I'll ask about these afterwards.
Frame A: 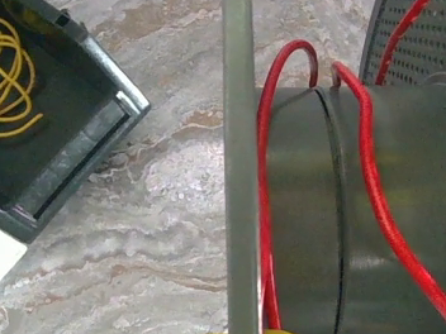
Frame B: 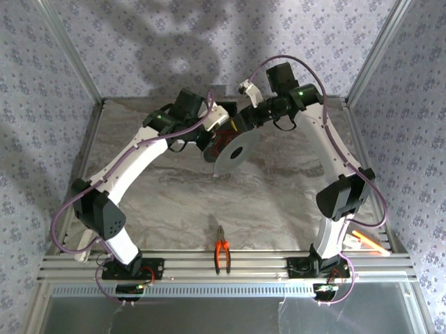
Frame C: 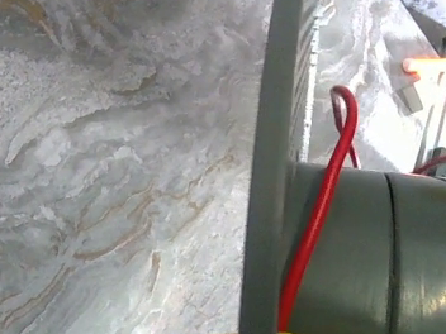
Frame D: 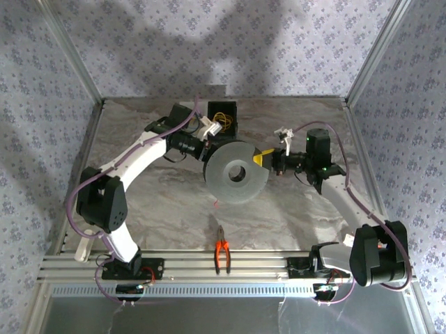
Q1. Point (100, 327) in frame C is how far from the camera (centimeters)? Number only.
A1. 26.9

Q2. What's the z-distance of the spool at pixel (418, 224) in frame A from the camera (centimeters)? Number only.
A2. 11.2

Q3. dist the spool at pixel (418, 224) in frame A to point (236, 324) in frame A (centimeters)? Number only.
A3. 7.4

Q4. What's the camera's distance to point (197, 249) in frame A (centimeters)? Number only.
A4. 33.6

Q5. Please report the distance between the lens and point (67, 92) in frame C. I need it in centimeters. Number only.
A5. 29.3

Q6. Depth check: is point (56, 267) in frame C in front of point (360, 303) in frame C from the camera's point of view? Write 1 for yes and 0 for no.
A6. 0

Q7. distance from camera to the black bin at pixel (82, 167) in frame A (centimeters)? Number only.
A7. 31.8

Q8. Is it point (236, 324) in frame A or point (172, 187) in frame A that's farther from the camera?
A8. point (172, 187) in frame A

